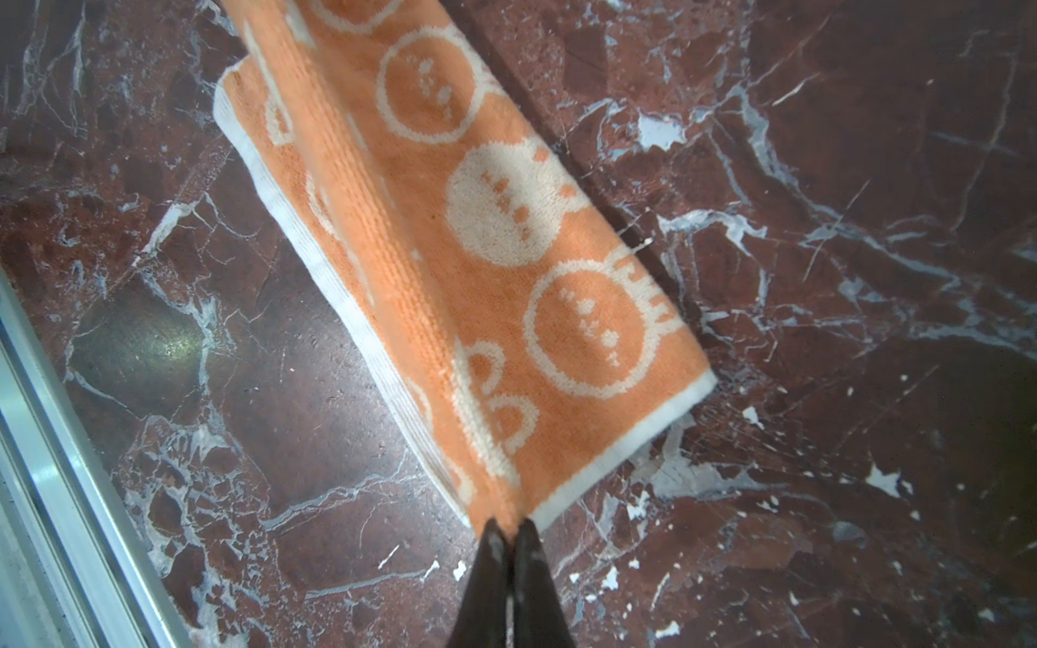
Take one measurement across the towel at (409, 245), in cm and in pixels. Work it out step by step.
Actual size ≈ 12.5 cm
Edge pixels: (331, 303), (546, 146)
Size in the image = √((546 − 331)² + (303 − 146)²) = 266 px
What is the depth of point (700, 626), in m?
0.150
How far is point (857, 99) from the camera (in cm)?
14.7
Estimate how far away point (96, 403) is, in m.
0.217
